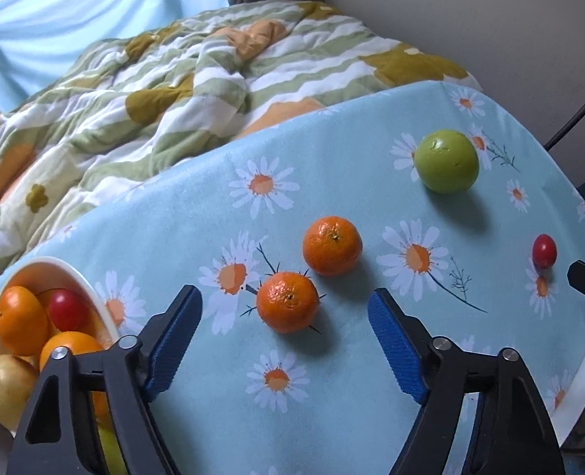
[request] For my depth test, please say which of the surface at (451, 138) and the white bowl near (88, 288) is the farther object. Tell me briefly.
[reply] The surface at (451, 138) is further away.
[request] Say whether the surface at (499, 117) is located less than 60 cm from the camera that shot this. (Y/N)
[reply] Y.
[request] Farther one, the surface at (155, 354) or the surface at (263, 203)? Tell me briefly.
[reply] The surface at (263, 203) is further away.
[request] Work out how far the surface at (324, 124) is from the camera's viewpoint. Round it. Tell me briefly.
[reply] Close to 23 cm.
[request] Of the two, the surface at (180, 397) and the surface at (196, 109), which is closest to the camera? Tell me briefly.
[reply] The surface at (180, 397) is nearer.
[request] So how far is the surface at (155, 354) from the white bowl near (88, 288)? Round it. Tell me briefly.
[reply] Somewhere around 11 cm.
